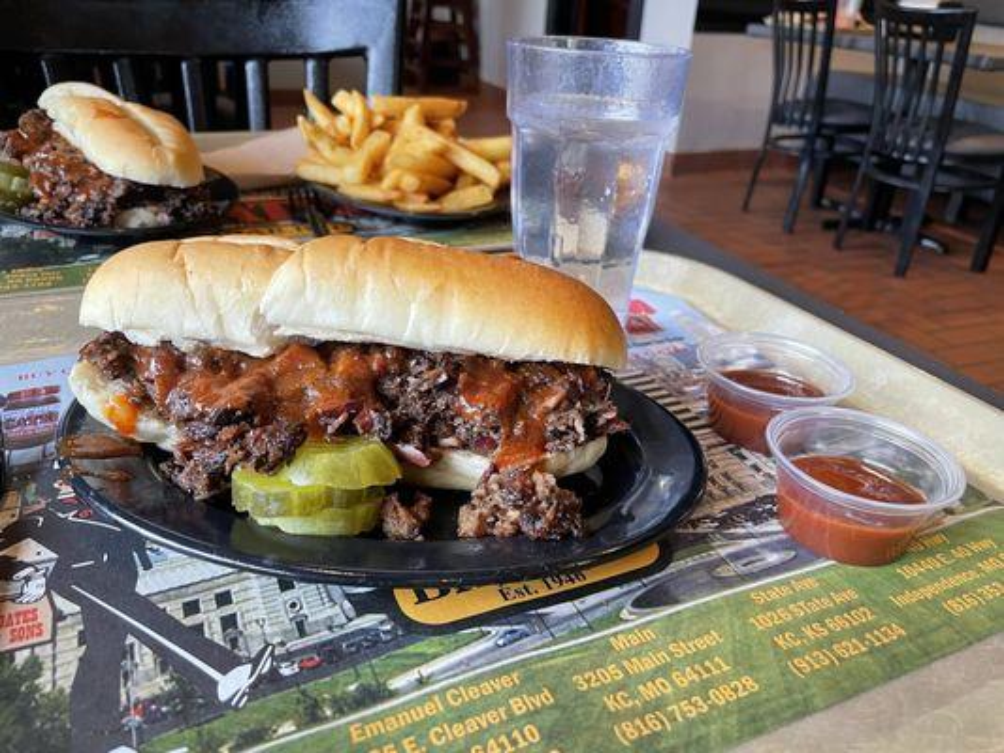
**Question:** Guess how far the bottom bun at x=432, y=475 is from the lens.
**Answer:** The depth is 42.6 centimetres.

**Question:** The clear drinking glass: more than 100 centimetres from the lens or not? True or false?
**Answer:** false

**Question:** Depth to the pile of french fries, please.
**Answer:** Estimated at 68.2 centimetres.

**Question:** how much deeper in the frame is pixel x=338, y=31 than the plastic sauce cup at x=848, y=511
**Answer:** Roughly 48.5 centimetres.

